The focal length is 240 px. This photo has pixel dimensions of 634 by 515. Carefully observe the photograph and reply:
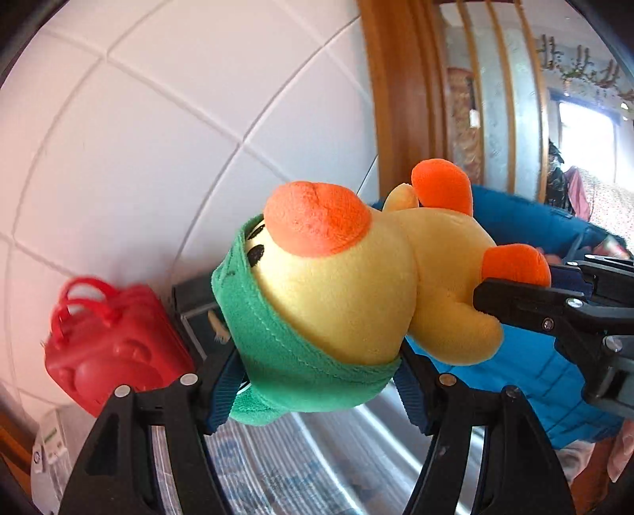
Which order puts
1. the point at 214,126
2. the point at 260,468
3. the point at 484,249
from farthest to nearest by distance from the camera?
the point at 214,126, the point at 260,468, the point at 484,249

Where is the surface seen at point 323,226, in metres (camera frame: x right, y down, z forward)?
(0.003, -0.014, 0.085)

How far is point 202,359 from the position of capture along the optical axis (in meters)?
0.44

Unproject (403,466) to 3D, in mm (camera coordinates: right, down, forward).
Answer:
(130, 295, 252)

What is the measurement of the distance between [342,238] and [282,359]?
0.163 feet

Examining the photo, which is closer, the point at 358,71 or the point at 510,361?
the point at 510,361

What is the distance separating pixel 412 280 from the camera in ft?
0.32

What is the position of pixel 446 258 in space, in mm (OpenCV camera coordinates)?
(63, -4, 105)

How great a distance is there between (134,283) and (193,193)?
23.3 centimetres

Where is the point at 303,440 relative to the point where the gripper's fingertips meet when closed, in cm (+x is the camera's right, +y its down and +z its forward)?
(-1.8, 24.1, 18.7)

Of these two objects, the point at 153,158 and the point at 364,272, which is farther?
the point at 153,158

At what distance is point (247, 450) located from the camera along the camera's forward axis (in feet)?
0.98

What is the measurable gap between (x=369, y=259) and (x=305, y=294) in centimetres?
2.6

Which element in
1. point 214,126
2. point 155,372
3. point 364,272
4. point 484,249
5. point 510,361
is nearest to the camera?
point 364,272

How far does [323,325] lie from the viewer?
8.2 cm

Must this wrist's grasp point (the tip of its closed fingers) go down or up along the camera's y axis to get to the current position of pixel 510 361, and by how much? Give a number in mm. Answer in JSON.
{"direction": "down", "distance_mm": 82}

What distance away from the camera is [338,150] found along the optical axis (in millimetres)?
691

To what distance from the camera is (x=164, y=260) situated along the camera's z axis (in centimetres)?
44.9

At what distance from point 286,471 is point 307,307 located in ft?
1.15

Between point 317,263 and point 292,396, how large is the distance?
0.06 meters

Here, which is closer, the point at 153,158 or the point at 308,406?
the point at 308,406

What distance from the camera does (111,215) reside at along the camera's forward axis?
338mm

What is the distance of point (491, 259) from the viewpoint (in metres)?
0.10

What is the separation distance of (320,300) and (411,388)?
4.9 cm

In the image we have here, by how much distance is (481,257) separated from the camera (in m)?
0.10

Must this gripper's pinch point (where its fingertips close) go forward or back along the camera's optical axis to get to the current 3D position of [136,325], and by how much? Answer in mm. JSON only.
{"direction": "forward", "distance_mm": 149}

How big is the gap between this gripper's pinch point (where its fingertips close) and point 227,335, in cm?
36.2
